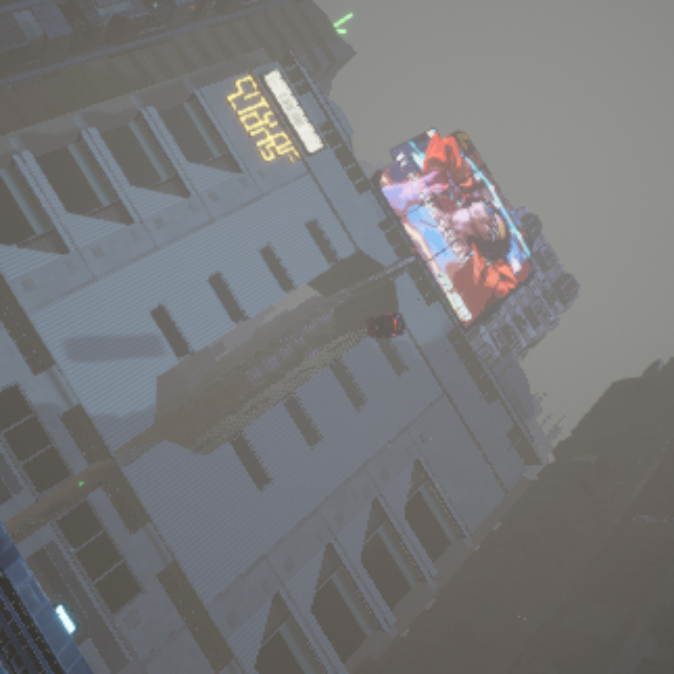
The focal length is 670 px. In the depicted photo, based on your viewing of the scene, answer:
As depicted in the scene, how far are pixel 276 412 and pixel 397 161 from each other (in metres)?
31.5

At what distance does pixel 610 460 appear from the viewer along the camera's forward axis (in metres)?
77.8

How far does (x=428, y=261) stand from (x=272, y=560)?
33.6 meters

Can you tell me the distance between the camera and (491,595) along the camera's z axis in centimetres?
6531

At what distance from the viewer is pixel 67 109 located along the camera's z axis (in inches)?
2684

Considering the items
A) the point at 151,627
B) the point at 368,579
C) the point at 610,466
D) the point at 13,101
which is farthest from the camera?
the point at 610,466

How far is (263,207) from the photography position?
61.7 m

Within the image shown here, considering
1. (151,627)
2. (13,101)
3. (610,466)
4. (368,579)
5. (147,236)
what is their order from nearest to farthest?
(151,627), (147,236), (368,579), (13,101), (610,466)

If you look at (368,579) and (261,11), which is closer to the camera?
(368,579)

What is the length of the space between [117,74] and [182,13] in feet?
61.7

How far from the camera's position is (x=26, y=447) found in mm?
47427

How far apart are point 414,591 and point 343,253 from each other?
106 feet

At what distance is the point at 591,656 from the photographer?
5540cm

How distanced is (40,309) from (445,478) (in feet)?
131

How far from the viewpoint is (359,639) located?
5873cm

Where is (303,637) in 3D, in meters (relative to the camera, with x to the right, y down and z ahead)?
(-2.90, 23.69, 56.08)

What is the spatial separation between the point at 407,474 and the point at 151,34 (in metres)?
46.9

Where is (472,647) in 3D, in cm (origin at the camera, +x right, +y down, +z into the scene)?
(1186, 2739, 6370)

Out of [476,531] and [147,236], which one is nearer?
[147,236]

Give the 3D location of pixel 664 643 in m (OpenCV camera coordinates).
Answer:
(22.39, 20.81, 49.88)

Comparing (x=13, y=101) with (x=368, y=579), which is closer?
(x=368, y=579)

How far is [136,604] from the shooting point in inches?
1945

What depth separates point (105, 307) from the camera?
52.1 meters
